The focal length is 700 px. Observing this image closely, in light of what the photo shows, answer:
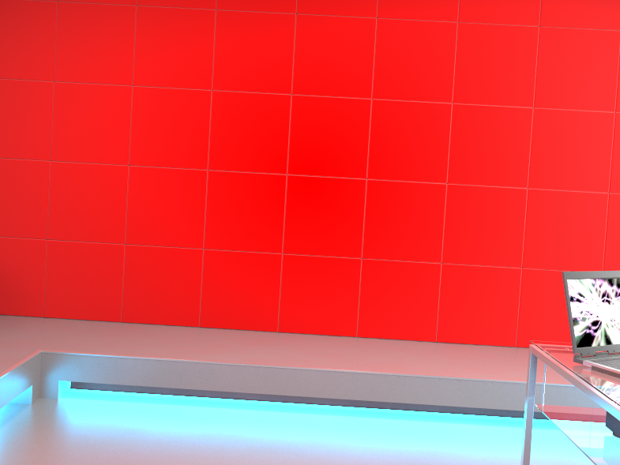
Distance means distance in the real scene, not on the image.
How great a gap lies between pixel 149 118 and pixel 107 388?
1.65 metres

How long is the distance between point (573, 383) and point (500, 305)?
233cm

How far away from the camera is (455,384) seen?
366cm

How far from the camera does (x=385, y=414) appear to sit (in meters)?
3.79

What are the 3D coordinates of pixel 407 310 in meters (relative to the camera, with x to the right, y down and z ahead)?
(0.61, 0.49, 4.44)

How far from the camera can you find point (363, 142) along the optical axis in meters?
4.37

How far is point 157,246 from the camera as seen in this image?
4411 millimetres

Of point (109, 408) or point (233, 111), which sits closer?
point (109, 408)

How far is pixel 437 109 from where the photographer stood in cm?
435

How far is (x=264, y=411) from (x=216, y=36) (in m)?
2.27

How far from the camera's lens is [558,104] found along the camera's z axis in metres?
4.35

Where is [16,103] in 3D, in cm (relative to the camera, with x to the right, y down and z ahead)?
(-185, -81, 434)

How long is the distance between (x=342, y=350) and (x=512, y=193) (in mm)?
1447

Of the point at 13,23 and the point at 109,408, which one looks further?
the point at 13,23

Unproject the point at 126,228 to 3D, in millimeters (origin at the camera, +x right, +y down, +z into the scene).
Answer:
(-1160, -25, 4401)

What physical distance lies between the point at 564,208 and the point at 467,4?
4.59 ft

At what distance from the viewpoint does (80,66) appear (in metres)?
4.32

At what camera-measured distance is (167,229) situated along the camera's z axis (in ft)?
14.4

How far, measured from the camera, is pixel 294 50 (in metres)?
4.33

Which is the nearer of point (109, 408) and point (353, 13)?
point (109, 408)

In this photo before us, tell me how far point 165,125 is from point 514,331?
2547 millimetres
